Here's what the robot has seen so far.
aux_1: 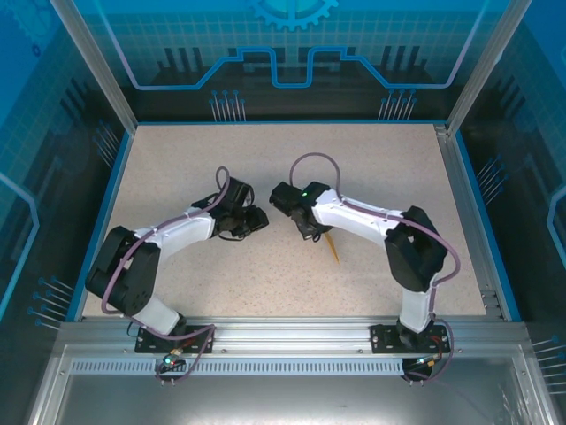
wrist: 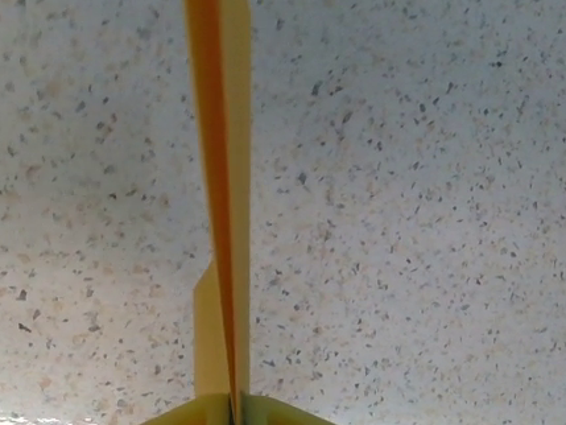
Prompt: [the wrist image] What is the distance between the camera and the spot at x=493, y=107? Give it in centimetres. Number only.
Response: 22.7

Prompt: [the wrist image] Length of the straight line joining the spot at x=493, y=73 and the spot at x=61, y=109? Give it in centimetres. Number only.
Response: 17.3

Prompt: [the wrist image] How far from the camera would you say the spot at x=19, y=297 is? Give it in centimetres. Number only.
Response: 14.7

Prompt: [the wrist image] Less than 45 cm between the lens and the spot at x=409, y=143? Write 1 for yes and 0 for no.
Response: 1

